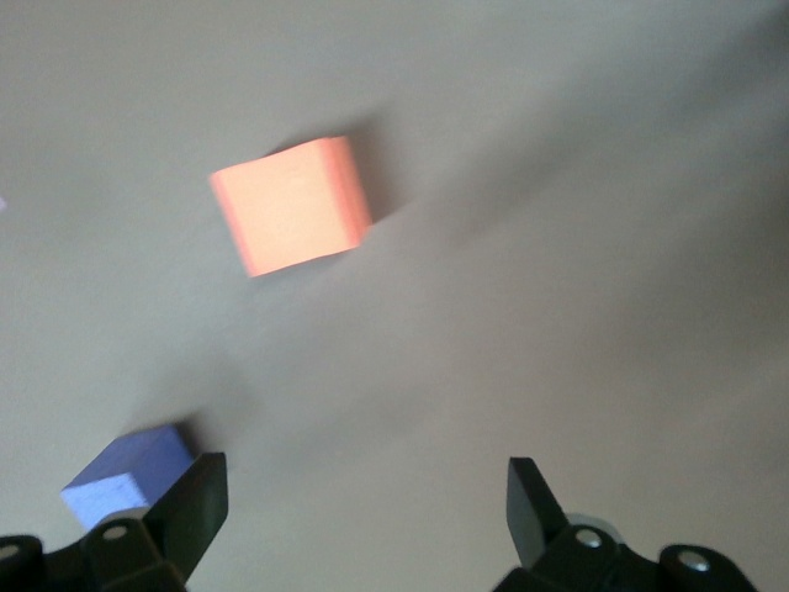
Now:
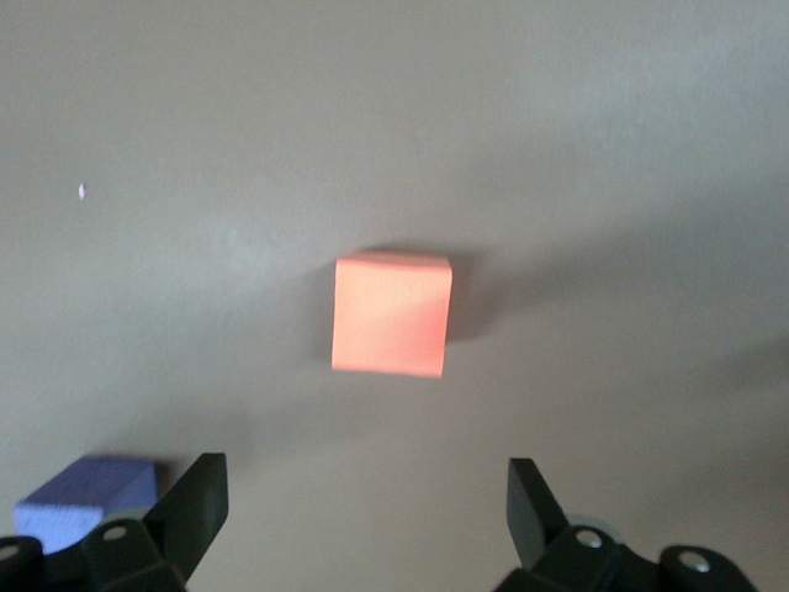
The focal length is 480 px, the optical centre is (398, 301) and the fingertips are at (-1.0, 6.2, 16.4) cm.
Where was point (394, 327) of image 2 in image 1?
[296, 215]
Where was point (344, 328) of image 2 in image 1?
[251, 232]
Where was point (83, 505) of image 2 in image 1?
[113, 475]
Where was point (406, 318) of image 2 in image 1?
[303, 202]
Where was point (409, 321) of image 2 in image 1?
[308, 203]
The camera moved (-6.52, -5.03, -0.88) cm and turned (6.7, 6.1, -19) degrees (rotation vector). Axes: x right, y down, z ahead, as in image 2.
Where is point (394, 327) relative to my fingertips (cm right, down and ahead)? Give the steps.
Match in image 1: (296, 215)
Lens distortion: small
Without the rotation = (296, 215) rotated by (-6.7, -6.1, 19) degrees = (269, 233)
Shift in x = 269 - 394 = -125 px
Pixels from centre = 269 - 398 = -129 px
Depth = (focal length * move right - pixels from centre * move ahead) / shift = (480 * (-6.52) - (-129) * (-0.88)) / (-125) = (-3129.6 - 113.52) / (-125) = -3243.12 / (-125) = 25.9 cm
Right of the camera = (x - centre x) * depth / focal length = (394 - 398) * 25.9 / 480 = -0.2 cm
Down from the camera = (y - centre y) * depth / focal length = (327 - 301) * 25.9 / 480 = 1.4 cm
From the fingertips = (right, down, depth) - fingertips = (-0.2, 1.4, 25.9) - (-1.0, 6.2, 16.4) = (0.8, -4.8, 9.5) cm
Is that point where the fingertips would close? no
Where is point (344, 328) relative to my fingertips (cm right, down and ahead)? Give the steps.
Match in image 1: (251, 232)
Lens distortion: small
Without the rotation = (251, 232) rotated by (-6.7, -6.1, 19) degrees = (219, 233)
Shift in x = 219 - 344 = -125 px
Pixels from centre = 219 - 398 = -179 px
Depth = (focal length * move right - pixels from centre * move ahead) / shift = (480 * (-6.52) - (-179) * (-0.88)) / (-125) = (-3129.6 - 157.52) / (-125) = -3287.12 / (-125) = 26.3 cm
Right of the camera = (x - centre x) * depth / focal length = (344 - 398) * 26.3 / 480 = -3.0 cm
Down from the camera = (y - centre y) * depth / focal length = (328 - 301) * 26.3 / 480 = 1.5 cm
From the fingertips = (right, down, depth) - fingertips = (-3.0, 1.5, 26.3) - (-1.0, 6.2, 16.4) = (-2.0, -4.7, 9.9) cm
Is that point where the fingertips would close? no
